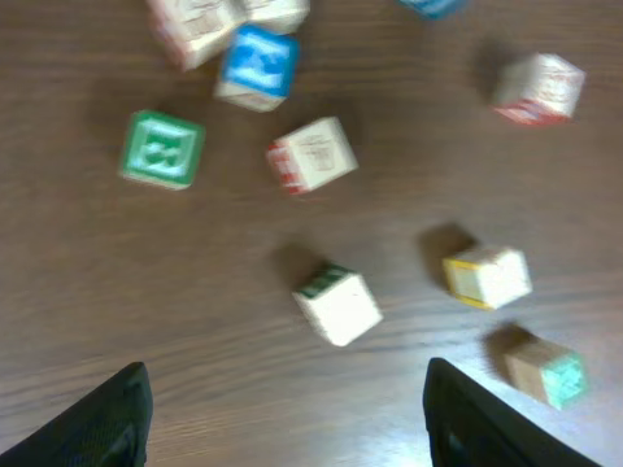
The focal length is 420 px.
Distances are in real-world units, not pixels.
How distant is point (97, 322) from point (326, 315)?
0.12m

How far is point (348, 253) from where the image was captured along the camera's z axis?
25.9 centimetres

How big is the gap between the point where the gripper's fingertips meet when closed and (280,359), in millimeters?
159

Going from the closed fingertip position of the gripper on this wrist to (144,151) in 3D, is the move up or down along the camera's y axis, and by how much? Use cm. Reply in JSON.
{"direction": "up", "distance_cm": 7.2}

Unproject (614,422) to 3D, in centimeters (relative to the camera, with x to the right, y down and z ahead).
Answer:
(23.7, 14.8, 33.8)

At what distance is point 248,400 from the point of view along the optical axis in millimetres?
243

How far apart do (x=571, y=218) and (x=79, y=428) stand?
34.1 cm

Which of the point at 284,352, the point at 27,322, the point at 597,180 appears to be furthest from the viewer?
the point at 597,180

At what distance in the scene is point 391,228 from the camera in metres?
0.27

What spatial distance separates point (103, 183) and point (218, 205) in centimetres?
6.1

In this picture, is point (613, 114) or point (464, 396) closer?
point (464, 396)

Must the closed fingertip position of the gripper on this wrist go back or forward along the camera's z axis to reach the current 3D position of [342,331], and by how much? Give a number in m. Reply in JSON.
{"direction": "forward", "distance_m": 0.131}

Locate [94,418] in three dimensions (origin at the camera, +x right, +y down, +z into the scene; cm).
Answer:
(-3.6, 3.1, 6.7)

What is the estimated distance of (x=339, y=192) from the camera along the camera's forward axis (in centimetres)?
25.6

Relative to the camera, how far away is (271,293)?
0.24 metres

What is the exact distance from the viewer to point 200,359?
23.3cm

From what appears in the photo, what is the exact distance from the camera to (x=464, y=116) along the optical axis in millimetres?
282

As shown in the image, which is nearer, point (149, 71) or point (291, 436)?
point (149, 71)

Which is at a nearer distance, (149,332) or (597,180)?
(149,332)

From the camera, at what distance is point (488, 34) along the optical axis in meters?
0.28

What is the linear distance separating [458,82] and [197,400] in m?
0.26

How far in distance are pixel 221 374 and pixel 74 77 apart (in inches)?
6.95

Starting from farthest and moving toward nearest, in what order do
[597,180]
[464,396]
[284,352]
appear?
[597,180] → [284,352] → [464,396]

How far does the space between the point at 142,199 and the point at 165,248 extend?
2.9 centimetres

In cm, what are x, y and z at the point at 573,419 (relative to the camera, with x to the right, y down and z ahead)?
(19.7, 14.1, 32.5)

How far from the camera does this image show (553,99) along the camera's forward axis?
0.865ft

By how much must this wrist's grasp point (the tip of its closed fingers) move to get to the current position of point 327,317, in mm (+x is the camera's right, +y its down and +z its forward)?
(14, 10, 129)
